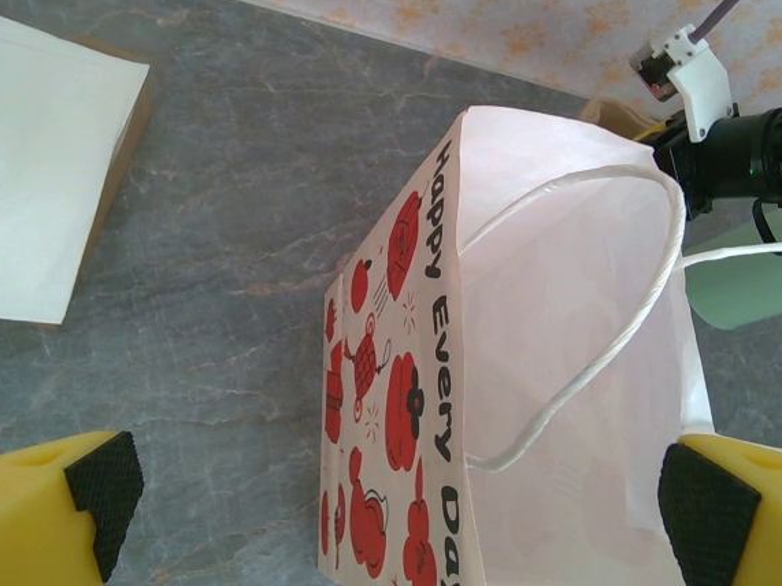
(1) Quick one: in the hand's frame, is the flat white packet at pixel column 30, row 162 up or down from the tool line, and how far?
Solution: down: 0.026 m
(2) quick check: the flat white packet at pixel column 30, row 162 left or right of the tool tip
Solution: left
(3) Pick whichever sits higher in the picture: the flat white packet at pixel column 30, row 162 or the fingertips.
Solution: the flat white packet at pixel column 30, row 162
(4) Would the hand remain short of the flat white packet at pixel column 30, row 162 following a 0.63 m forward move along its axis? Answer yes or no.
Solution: no
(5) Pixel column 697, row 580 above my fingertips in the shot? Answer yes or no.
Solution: no
